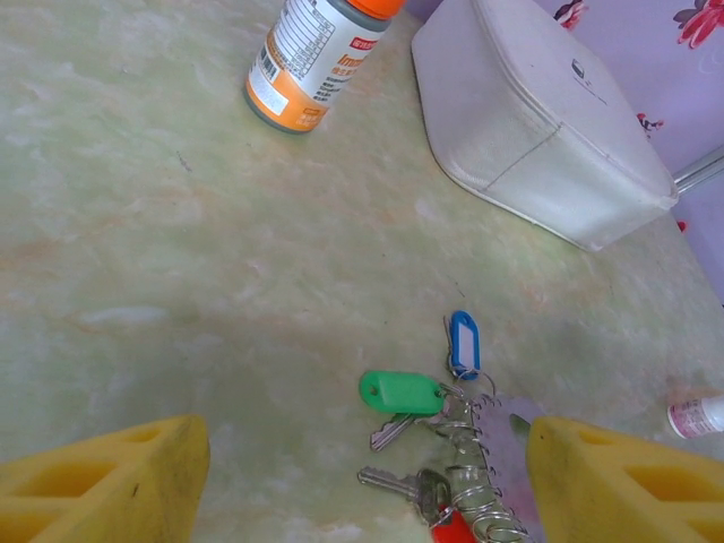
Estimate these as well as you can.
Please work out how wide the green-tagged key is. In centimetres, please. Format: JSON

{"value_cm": 2.0}

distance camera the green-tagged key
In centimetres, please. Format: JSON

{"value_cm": 22.0}

